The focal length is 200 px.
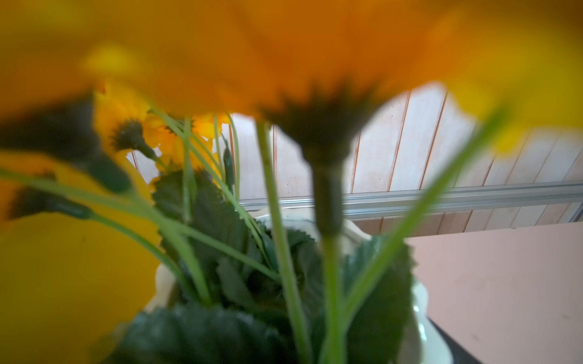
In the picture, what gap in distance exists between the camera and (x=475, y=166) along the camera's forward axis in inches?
15.26

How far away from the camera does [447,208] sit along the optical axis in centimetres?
40.8

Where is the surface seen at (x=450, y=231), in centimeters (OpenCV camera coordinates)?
(35.2, 9.0, 43.7)

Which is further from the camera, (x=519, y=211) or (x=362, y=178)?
(x=519, y=211)

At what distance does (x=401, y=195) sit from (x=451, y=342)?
32.5 cm

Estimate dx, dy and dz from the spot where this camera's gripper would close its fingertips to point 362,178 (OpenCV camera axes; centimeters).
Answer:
(13.5, -6.3, 26.7)

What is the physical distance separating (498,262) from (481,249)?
16mm

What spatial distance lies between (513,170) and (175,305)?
23.16 inches

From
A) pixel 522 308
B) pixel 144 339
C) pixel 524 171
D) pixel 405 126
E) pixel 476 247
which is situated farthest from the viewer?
pixel 524 171

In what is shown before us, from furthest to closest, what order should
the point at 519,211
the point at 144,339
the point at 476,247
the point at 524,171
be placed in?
the point at 519,211 > the point at 524,171 > the point at 476,247 > the point at 144,339

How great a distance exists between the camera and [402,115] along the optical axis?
0.329m

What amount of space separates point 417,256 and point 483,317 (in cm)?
5.5

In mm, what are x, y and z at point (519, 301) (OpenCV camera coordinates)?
(169, 78, 147)

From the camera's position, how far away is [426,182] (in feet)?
1.255

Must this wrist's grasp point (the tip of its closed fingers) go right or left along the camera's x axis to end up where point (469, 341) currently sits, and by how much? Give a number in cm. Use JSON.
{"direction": "right", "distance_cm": 11.1}

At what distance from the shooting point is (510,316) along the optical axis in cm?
13.8

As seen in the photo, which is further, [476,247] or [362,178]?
[362,178]

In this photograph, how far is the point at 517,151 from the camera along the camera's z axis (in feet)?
1.210

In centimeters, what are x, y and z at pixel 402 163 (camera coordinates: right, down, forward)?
(20.7, -3.9, 36.2)

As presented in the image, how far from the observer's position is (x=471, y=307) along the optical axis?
14.3 centimetres

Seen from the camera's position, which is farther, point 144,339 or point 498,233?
point 498,233

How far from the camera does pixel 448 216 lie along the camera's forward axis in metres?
0.422

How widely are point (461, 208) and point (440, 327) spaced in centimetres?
37.6

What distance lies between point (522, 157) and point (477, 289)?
40.9 centimetres

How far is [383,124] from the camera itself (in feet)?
1.083

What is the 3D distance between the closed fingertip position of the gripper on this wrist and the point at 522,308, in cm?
17.5

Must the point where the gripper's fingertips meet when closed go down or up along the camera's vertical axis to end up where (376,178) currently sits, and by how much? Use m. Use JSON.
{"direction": "up", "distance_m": 0.064}
